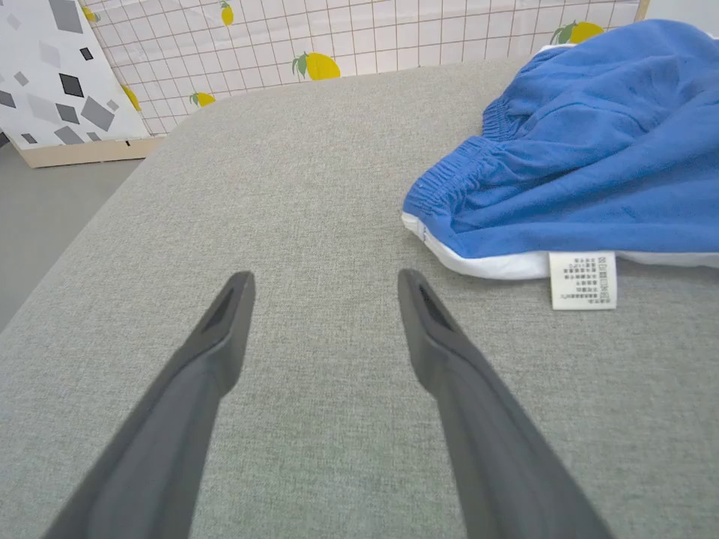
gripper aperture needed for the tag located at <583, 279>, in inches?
~1.2 in
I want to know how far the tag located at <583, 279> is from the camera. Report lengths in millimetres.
~170 mm
